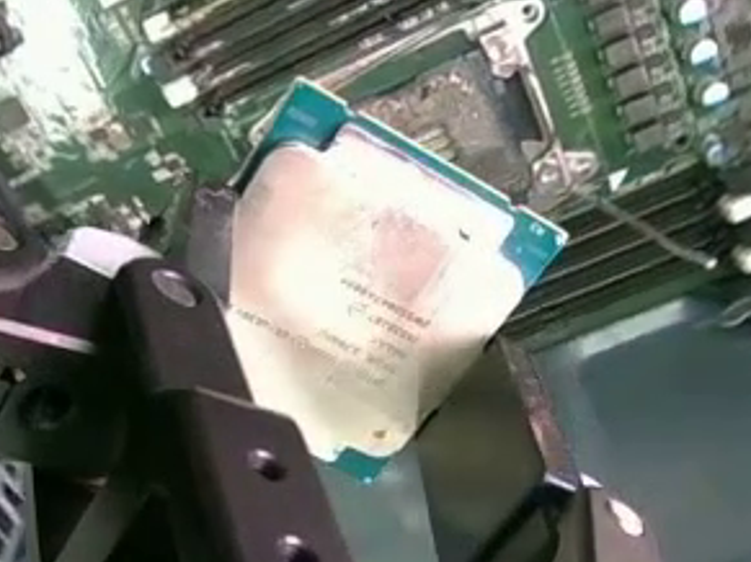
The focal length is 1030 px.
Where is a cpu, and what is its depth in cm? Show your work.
Position in the image: (370, 300)
Endpoints: (225, 215), (474, 362)
Size in pixels = sqrt((474 - 225)**2 + (362 - 215)**2) = 289 px
Actual size ~ 4.4 cm
Distance = focal length * actual size / size in pixels = 1030 * 4.4 / 289 = 15.7 cm
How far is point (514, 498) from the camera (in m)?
0.135
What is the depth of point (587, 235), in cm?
36.1
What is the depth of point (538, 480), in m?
0.131
